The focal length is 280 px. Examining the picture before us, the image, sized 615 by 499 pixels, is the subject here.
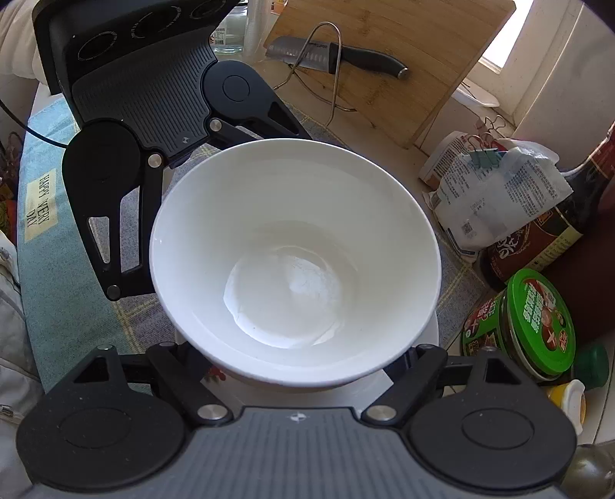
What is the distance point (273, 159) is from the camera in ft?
0.400

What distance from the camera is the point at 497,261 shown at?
25.9 cm

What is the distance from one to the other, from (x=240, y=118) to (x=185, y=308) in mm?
113

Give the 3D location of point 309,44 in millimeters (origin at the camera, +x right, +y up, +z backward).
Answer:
(18, 327, -335)

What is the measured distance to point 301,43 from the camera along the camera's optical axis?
346 mm

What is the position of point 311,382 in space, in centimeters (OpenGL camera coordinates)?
(0.4, -3.2, -7.3)

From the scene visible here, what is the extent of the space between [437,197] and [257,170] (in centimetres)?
26.1

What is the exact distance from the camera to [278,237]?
138mm

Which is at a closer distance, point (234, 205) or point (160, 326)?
point (234, 205)

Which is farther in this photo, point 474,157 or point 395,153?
point 395,153

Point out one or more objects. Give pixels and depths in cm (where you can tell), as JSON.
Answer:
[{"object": "wire rack", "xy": [331, 77]}, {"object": "knife", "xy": [365, 58], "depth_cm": 27.1}, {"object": "teal mat", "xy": [58, 246], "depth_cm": 22.1}]

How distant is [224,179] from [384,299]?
0.084 meters

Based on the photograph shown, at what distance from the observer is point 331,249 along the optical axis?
0.140 metres

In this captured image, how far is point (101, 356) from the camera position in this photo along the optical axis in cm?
7.4

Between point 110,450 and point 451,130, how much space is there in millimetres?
450

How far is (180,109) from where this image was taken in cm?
12.3

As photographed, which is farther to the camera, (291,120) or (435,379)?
(291,120)

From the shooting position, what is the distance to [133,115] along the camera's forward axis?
109 millimetres
